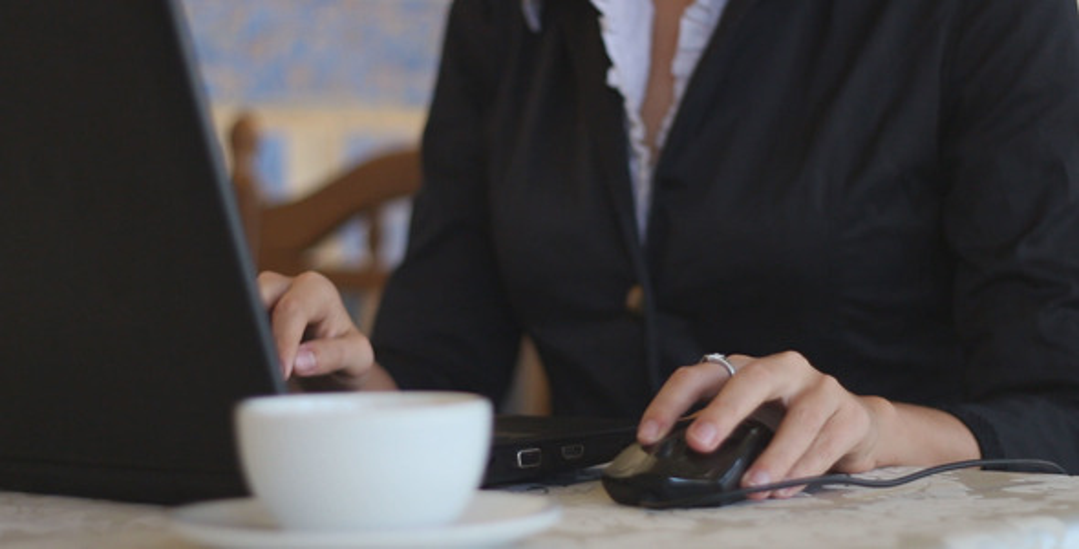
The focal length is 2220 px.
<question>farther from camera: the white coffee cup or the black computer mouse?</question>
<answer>I'd go with the black computer mouse.</answer>
